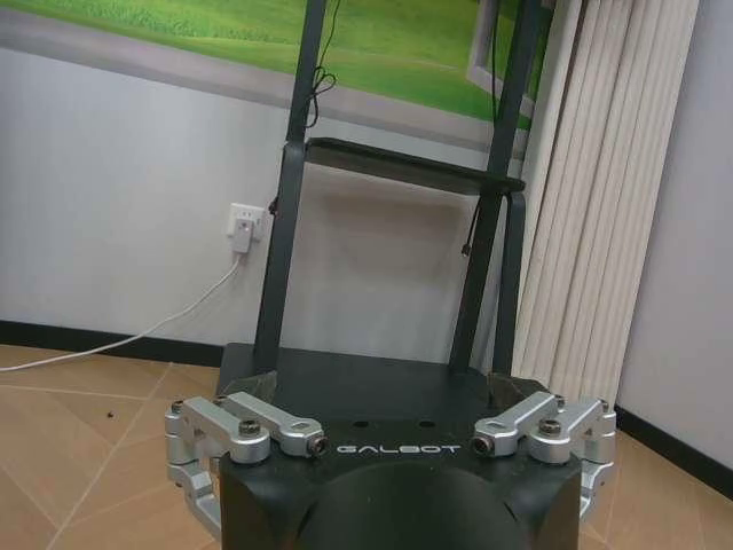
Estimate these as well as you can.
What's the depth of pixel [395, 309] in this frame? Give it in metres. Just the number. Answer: 1.249
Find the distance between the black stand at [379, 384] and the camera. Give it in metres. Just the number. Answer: 1.044
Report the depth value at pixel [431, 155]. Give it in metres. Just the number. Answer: 1.194
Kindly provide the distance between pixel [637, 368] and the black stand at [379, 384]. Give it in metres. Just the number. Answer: 0.730
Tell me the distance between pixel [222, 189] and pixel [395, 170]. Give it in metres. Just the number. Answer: 0.442
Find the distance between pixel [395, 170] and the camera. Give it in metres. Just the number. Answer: 0.975
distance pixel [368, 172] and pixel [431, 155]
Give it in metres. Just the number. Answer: 0.225
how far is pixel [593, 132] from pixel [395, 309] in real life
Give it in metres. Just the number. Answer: 0.683
